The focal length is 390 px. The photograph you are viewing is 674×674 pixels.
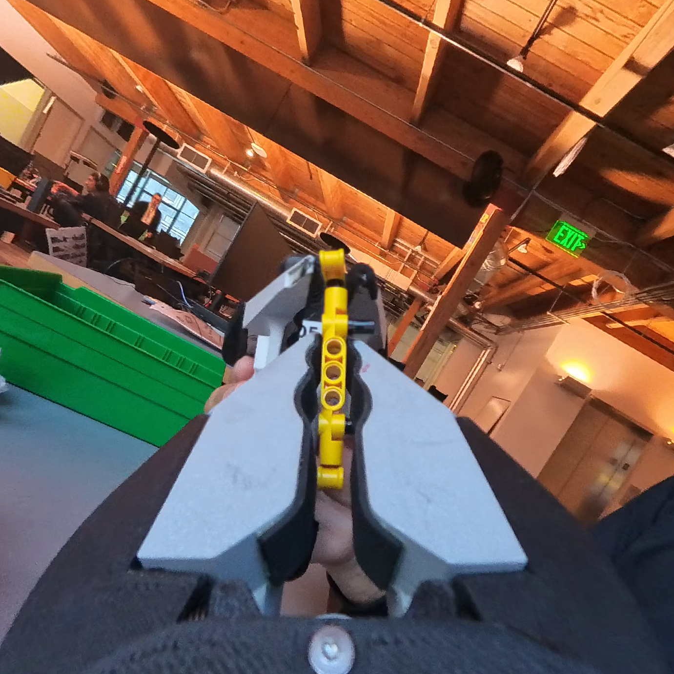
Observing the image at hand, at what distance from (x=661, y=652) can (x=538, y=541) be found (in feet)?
0.94

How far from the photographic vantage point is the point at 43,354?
433mm

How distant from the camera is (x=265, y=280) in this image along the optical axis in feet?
5.67

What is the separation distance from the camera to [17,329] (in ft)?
1.39

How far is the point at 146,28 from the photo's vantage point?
14.939 feet

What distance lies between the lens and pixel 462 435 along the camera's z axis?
8.8cm

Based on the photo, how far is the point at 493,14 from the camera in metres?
3.08

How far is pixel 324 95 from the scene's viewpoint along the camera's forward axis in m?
4.22

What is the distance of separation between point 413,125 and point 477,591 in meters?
4.58

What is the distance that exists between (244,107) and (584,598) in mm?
5232

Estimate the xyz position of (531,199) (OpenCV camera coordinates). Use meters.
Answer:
(1.922, -1.304, 4.054)

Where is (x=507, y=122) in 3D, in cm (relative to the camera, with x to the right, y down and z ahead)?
(156.7, -191.4, 384.6)

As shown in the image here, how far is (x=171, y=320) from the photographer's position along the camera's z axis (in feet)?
2.89

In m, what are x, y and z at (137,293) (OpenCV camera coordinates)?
(-0.510, -0.102, 1.024)

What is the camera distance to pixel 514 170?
13.331ft
